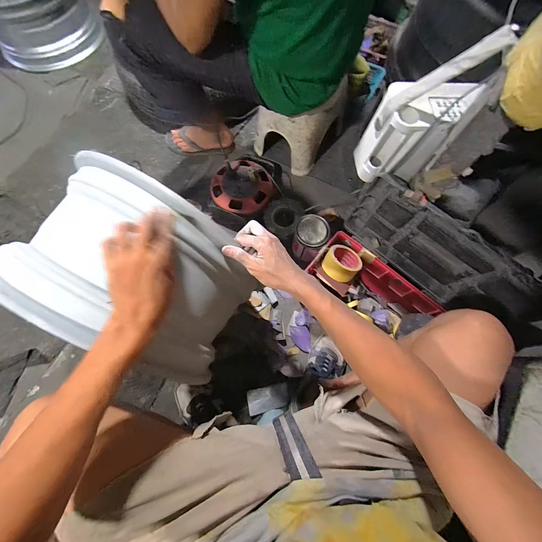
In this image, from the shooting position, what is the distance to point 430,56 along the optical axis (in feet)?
1.87

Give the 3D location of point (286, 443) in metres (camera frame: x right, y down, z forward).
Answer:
(0.023, 0.266, 0.374)

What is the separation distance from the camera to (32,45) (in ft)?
3.39

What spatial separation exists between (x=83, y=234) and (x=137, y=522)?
17.92 inches

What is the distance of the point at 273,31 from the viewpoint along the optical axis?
50.7 centimetres

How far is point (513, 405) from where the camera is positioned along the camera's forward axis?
1.337 ft

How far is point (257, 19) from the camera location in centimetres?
49.8

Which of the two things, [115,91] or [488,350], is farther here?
[115,91]

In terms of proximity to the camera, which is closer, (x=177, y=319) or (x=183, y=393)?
(x=177, y=319)

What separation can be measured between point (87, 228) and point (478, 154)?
0.69 meters

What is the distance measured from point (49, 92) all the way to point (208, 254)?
1.16 meters

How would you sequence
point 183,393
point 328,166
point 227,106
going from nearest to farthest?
point 183,393, point 227,106, point 328,166

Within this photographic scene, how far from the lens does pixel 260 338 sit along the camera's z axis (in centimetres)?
71.8

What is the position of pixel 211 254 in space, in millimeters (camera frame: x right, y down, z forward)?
(-98, -27, 404)

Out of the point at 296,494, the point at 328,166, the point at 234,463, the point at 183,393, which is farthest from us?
the point at 328,166

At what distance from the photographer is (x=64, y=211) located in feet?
1.40

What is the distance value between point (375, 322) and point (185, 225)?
587 millimetres

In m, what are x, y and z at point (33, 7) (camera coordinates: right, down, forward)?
(-0.932, -1.034, 0.959)

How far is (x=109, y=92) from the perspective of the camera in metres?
0.96

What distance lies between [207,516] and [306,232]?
0.59m

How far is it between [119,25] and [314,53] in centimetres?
40.2

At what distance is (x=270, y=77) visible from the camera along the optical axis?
57.8 cm

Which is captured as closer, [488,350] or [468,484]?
[468,484]
